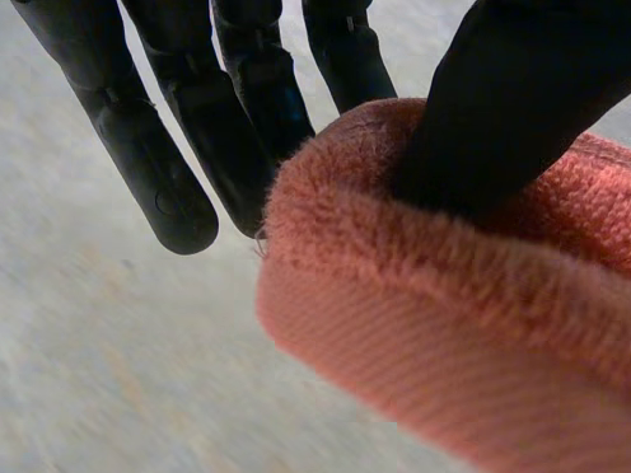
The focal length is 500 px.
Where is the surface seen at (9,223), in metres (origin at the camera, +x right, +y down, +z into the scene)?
(-0.440, -0.019, 0.715)

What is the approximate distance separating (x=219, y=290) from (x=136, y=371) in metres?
0.144

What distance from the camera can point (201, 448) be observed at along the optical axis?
0.581 m

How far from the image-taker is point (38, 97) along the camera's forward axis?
813 millimetres

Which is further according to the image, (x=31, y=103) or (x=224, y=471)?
(x=31, y=103)

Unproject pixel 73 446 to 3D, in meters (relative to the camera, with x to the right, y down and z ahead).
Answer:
(-0.287, 0.250, 0.584)

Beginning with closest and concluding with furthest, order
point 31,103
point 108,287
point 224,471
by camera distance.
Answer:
point 224,471, point 108,287, point 31,103

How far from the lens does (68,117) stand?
794 millimetres

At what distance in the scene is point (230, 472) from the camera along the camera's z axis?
56.9 centimetres

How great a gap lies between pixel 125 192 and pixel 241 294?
0.239 metres

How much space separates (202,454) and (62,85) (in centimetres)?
62.8

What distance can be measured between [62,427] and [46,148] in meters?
0.422

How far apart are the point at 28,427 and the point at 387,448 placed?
0.430 meters

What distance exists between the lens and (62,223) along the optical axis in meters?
0.713

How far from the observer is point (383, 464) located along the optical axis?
569 millimetres

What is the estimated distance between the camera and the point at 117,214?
2.353ft

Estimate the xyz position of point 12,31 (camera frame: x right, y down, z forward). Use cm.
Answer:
(-53.3, -36.2, 87.6)

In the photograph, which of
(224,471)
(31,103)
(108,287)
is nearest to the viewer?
(224,471)

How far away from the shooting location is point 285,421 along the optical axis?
592mm

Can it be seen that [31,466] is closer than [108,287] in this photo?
Yes

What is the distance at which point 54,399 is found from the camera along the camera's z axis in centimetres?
60.8

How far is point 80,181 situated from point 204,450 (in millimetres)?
431
